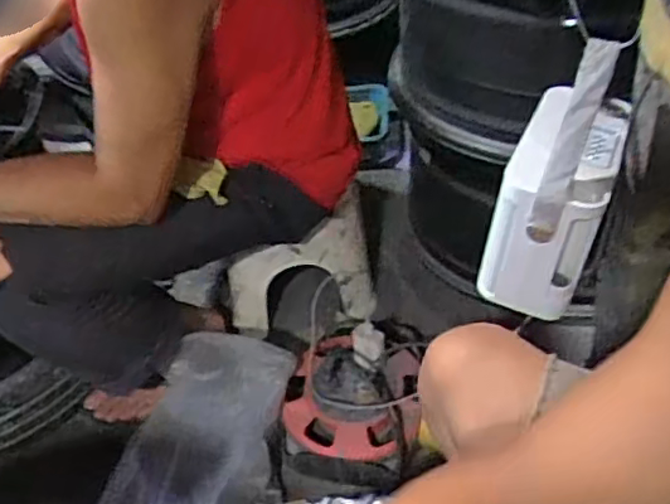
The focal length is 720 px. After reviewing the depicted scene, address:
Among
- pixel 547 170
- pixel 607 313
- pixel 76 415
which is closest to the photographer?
pixel 547 170

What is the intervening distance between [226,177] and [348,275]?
1.069 feet

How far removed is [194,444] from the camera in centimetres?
94.9

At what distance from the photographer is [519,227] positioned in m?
0.69

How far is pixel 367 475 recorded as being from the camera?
0.91m

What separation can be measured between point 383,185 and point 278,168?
0.51 metres

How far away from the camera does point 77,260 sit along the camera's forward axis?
0.78 meters

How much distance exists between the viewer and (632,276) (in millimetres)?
740

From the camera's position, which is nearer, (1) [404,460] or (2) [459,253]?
(1) [404,460]

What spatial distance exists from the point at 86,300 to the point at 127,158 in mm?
169

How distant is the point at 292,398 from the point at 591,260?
1.562 ft

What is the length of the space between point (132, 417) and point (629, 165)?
2.544 feet

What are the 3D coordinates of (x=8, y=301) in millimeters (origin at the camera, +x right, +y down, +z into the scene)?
(-341, 52, 748)

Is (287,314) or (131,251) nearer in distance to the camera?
(131,251)

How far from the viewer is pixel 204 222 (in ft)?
2.80

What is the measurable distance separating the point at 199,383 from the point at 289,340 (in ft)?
0.67

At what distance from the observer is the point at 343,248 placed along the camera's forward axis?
1.09 meters

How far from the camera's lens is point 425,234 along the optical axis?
119.1 cm

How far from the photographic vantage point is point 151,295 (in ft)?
2.94

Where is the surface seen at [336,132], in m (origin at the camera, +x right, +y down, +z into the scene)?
(0.003, -0.159, 0.957)

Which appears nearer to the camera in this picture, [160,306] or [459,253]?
[160,306]

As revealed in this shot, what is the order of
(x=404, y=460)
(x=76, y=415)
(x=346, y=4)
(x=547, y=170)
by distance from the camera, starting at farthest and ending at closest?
(x=346, y=4), (x=76, y=415), (x=404, y=460), (x=547, y=170)

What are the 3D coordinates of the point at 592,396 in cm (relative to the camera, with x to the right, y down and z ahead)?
(12.9, 7.2, 35.8)
